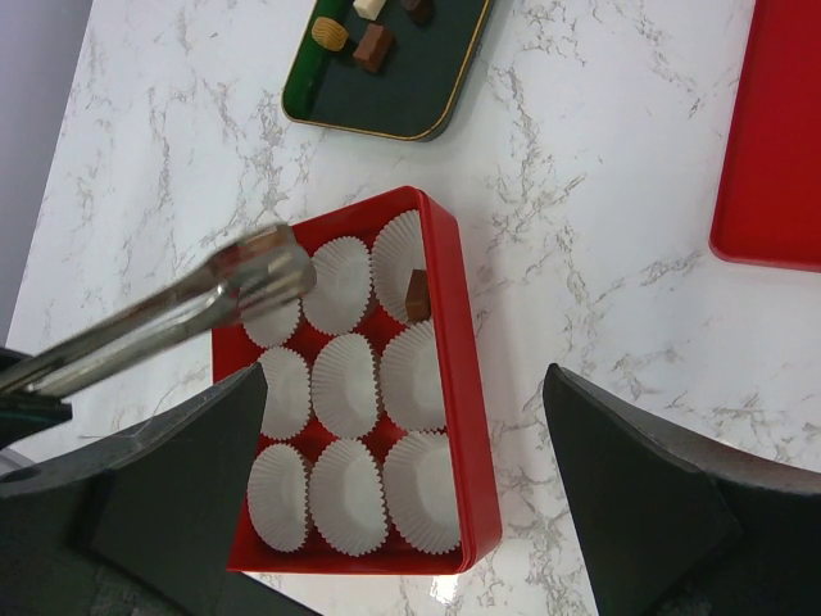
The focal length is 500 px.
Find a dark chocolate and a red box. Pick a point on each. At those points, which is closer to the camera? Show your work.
Dark chocolate: pixel (377, 39), depth ≈ 43.3 cm
Red box: pixel (363, 218), depth ≈ 38.4 cm
Comparison: 38.4 < 43.3
Answer: red box
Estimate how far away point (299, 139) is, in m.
0.48
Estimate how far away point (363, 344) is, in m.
0.38
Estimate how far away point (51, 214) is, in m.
0.68
